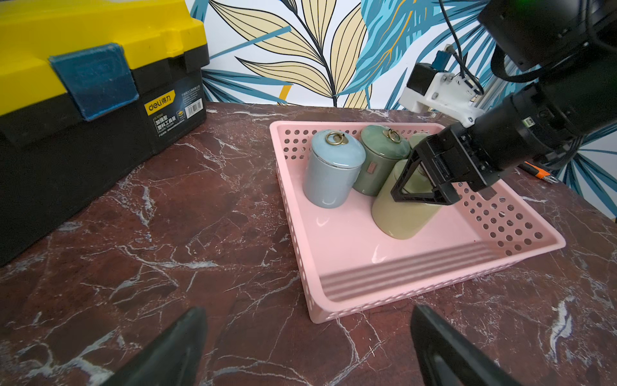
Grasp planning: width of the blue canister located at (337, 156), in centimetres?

About 7.1 cm

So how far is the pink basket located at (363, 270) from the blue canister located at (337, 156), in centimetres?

About 14.5 cm

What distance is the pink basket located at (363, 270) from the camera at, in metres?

About 0.287 m

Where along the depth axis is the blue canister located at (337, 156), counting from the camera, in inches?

About 11.2 in

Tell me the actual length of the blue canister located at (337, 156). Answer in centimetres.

About 10.8 cm

